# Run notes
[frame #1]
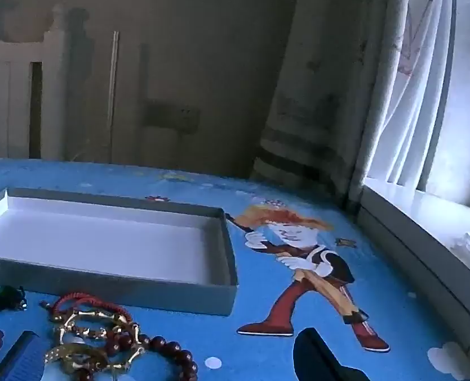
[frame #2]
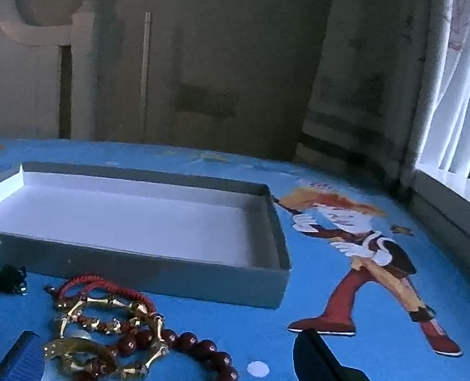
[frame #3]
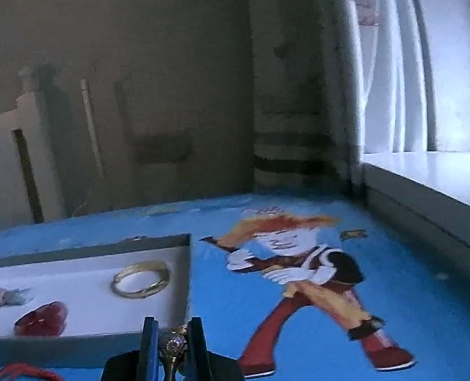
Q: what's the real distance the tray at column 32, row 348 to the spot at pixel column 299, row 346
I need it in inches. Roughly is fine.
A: 8 in
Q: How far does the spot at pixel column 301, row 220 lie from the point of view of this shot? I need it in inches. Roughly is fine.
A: 19 in
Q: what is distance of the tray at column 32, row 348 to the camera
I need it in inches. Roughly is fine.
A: 8 in
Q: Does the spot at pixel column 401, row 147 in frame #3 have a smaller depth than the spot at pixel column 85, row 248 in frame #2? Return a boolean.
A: false
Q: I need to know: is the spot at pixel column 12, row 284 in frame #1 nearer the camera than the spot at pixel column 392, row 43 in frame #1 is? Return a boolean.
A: true
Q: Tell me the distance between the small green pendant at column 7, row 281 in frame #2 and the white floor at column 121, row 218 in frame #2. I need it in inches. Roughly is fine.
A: 5 in
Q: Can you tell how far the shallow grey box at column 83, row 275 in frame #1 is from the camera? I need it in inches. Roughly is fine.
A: 10 in
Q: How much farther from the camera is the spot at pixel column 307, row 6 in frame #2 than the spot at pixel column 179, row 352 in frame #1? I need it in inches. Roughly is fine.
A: 29 in
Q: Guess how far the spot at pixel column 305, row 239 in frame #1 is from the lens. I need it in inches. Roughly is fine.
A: 19 in
